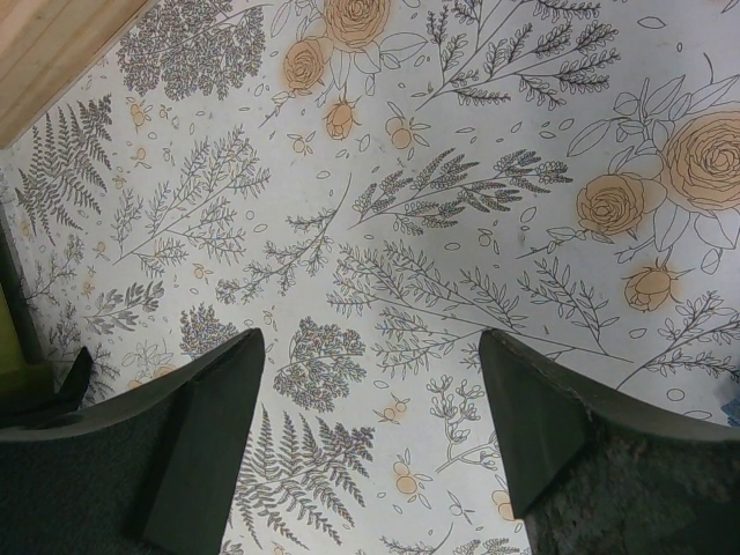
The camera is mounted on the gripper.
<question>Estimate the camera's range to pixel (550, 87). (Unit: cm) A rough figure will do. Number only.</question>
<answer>20</answer>
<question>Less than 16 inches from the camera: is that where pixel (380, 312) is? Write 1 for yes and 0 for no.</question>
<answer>1</answer>
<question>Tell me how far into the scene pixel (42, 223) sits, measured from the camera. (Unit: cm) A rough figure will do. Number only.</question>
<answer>39</answer>
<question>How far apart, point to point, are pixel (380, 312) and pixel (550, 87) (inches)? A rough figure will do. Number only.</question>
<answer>5</answer>
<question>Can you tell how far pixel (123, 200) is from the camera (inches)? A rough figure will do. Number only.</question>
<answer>13</answer>
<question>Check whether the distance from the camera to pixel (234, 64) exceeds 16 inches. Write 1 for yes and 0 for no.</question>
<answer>0</answer>
